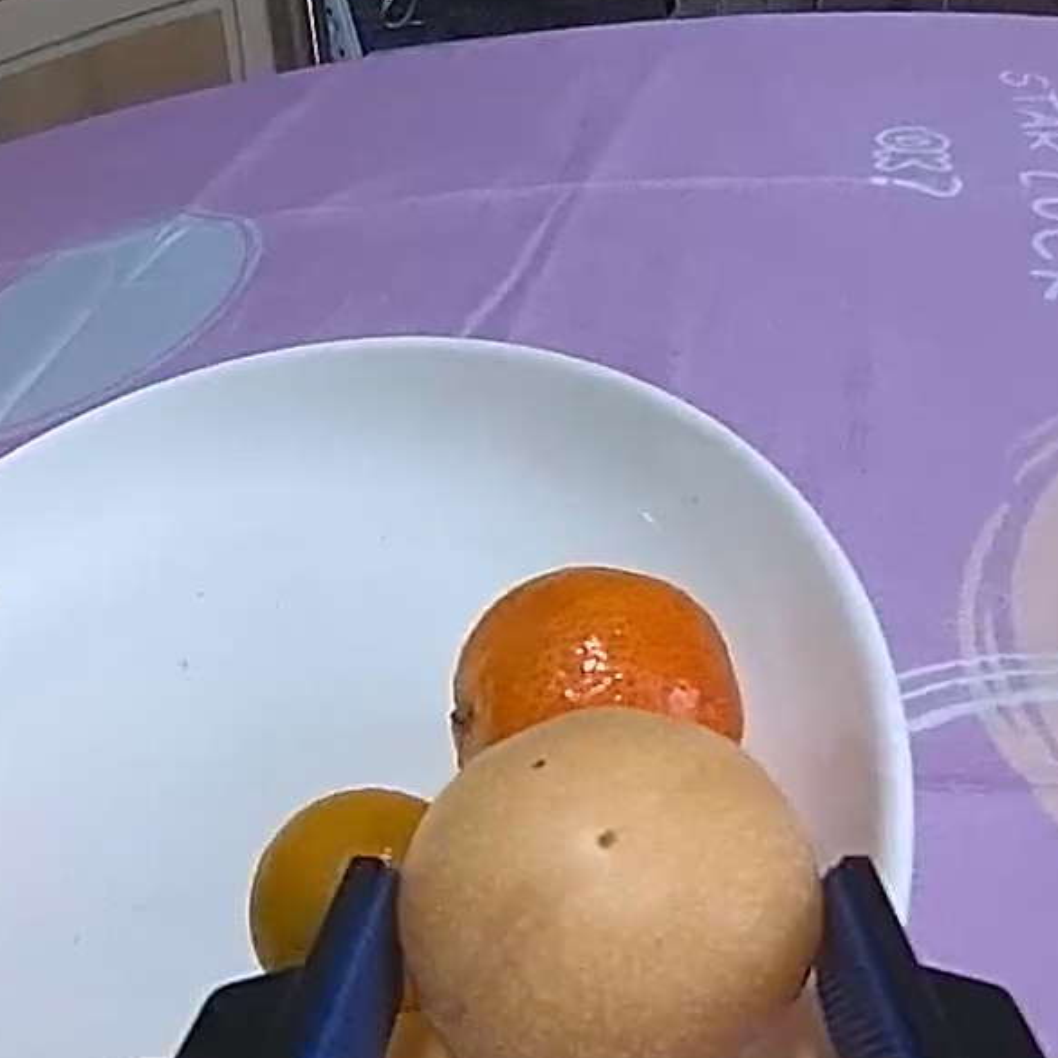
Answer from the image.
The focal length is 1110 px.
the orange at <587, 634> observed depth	0.161 metres
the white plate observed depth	0.247 metres
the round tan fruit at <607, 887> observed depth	0.105 metres
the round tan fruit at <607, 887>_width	0.045 metres
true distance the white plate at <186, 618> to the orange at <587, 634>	0.128 metres
